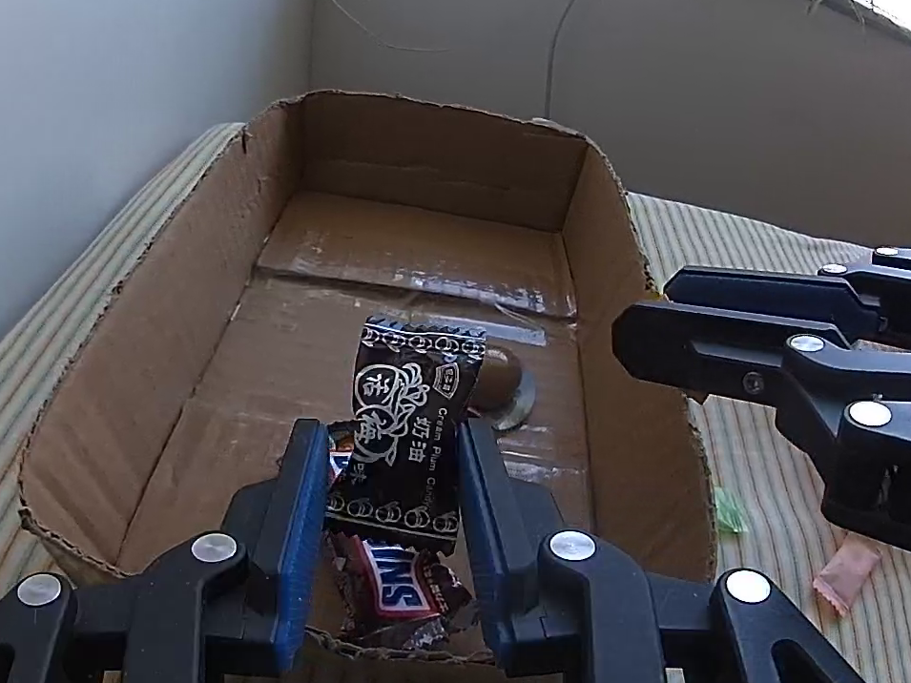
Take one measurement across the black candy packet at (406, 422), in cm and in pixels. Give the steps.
True size ~ 4.8 cm
Endpoints: (389, 542), (421, 324)
Size in pixels = sqrt((421 - 389)**2 + (542 - 324)**2) = 220 px
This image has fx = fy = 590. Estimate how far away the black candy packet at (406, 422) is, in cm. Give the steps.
Distance from the camera = focal length * true size / size in pixels = 590 * 4.8 / 220 = 12.9 cm
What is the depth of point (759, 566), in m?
0.17
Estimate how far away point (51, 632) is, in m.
0.06
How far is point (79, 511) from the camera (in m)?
0.14
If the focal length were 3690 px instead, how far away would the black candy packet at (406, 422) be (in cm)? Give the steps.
Distance from the camera = focal length * true size / size in pixels = 3690 * 4.8 / 220 = 80.5 cm
